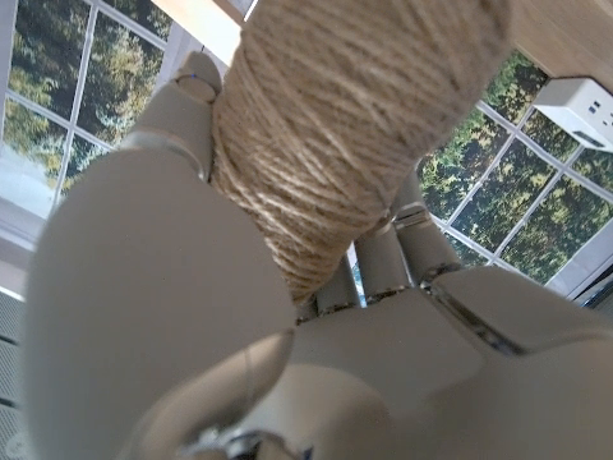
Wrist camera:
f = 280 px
How far is the spot at x=563, y=182 located from the spot at x=409, y=219?
1: 14.5 cm
2: 24.2 cm
3: 67.8 cm
4: 40.5 cm

3

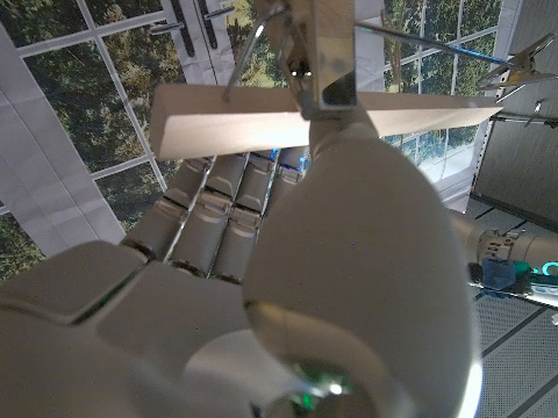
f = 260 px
How far is the spot at x=64, y=222 located from the spot at x=517, y=365?
1: 179.8 cm
2: 283.3 cm

1

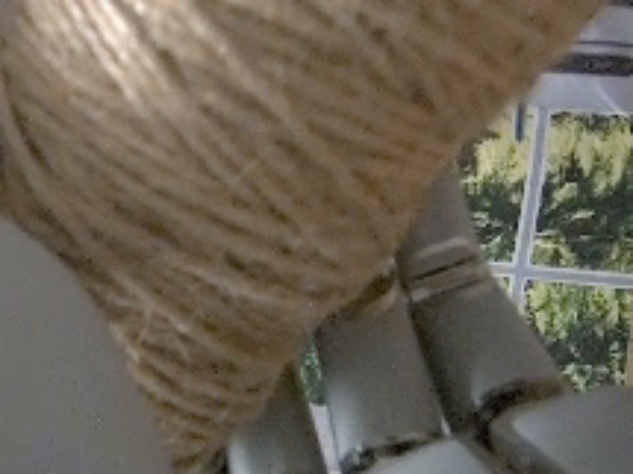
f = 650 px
How far is the spot at x=613, y=201 located from the spot at x=631, y=266?
1: 3.0 cm
2: 4.8 cm

2

